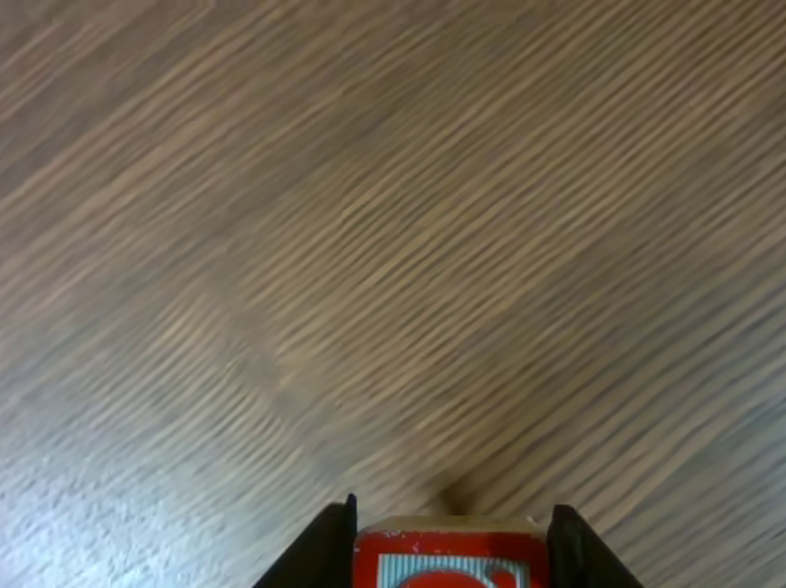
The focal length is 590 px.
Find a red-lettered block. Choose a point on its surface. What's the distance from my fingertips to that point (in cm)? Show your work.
Where the fingertips would meet: at (451, 534), depth ≈ 9.5 cm
Red-lettered block: at (448, 570), depth ≈ 8.1 cm
Ahead = object depth − fingertip depth = 8.1 − 9.5 = -1.4 cm
Right of the fingertips ≈ 0.0 cm
Down from the fingertips ≈ 0.0 cm
Straight-line distance = √(ahead² + right² + down²) = √((-1.4)² + 0.0² + 0.0²) = 1.4 cm
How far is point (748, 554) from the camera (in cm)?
12.6
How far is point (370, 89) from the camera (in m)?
0.133
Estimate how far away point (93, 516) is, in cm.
13.5
